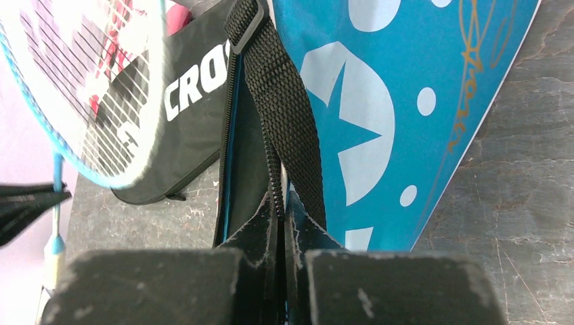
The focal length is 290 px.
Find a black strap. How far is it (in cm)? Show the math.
Location: (273, 81)
Edge pixels: (261, 120), (310, 105)
Span in the image = √((310 - 261)² + (120 - 105)²) = 51 px
Actual span ≈ 2.0 cm
Depth = focal length × actual span / span in the image = 290 × 2.0 / 51 = 11.4 cm
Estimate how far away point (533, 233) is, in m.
0.214
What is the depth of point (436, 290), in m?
0.032
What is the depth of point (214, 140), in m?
0.400
